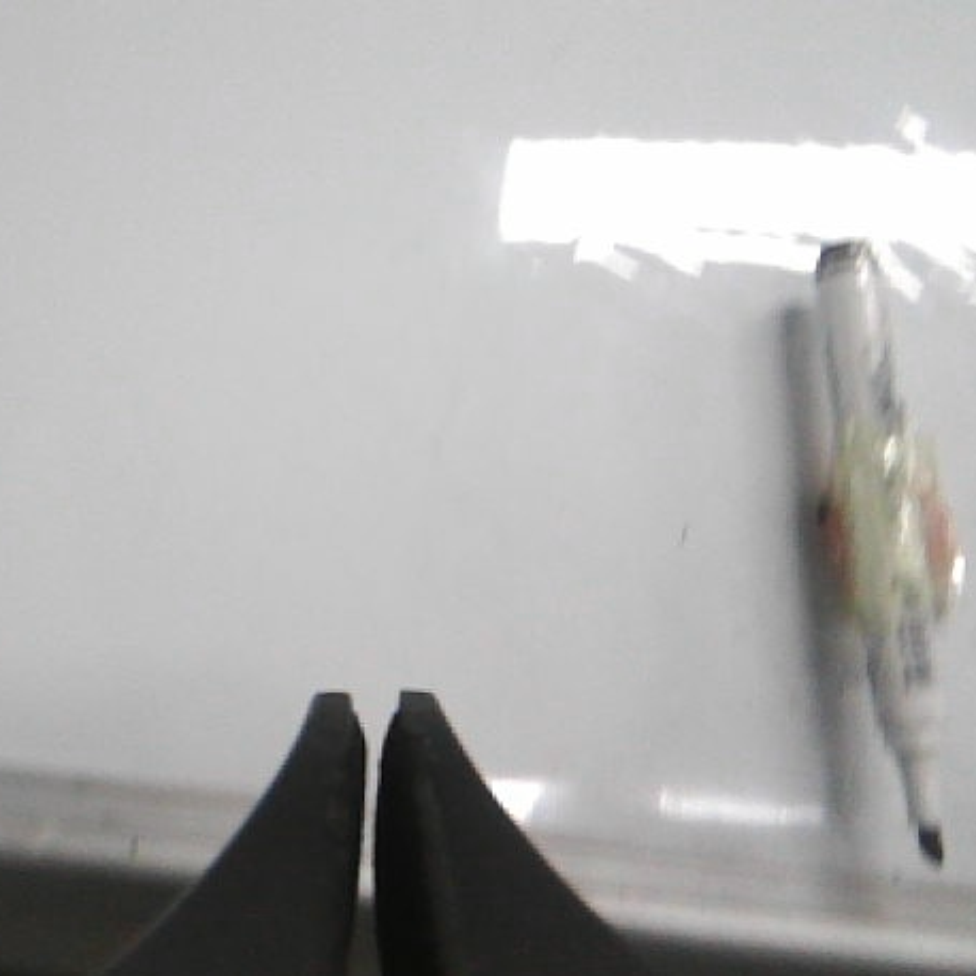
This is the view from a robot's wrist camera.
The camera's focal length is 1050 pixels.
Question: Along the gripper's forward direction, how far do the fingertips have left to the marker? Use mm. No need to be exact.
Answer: 128 mm

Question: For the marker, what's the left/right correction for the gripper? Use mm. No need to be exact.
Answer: right 120 mm

